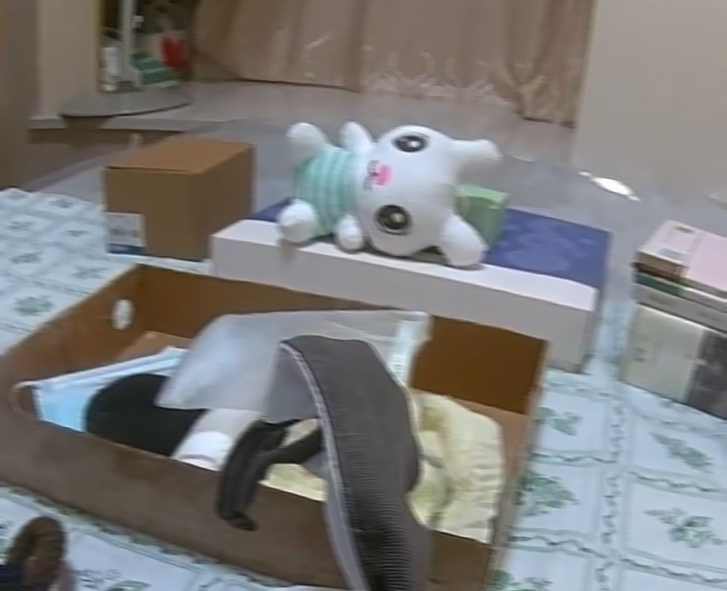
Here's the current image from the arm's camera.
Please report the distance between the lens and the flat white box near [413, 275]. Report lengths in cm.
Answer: roughly 57 cm
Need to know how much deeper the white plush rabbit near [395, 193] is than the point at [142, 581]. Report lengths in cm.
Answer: roughly 25 cm
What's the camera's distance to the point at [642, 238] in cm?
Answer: roughly 90 cm
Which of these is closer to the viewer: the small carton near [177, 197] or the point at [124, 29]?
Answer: the small carton near [177, 197]
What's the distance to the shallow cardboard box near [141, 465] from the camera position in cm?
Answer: roughly 32 cm
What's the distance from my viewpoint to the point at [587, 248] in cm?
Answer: roughly 67 cm
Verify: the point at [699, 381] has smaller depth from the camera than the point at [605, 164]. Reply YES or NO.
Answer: YES
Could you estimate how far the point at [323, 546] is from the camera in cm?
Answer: roughly 30 cm
